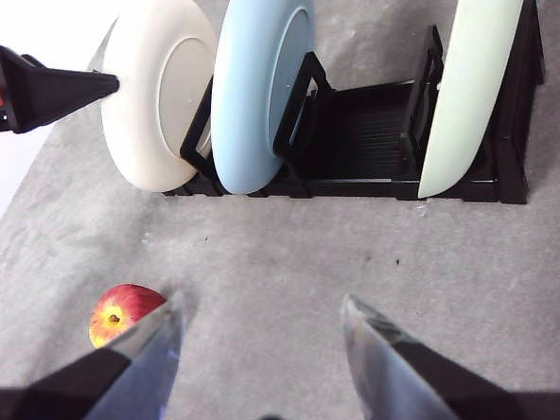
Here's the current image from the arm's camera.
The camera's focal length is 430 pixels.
Could you tell me how far to the left or right the blue round plate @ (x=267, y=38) is from the fingers? Right 2 millimetres
